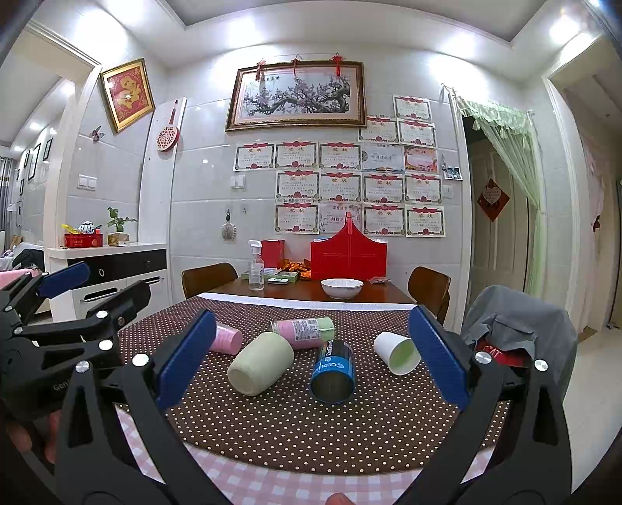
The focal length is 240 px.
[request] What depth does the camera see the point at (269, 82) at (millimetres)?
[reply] 1483 millimetres
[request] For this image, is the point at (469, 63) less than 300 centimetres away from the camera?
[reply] yep
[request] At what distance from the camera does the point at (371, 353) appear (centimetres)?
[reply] 46.1 centimetres
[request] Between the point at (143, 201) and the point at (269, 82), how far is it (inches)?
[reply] 53.3 inches
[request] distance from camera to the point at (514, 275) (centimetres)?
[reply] 163.8 centimetres
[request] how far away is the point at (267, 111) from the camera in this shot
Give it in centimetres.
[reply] 149.0 centimetres
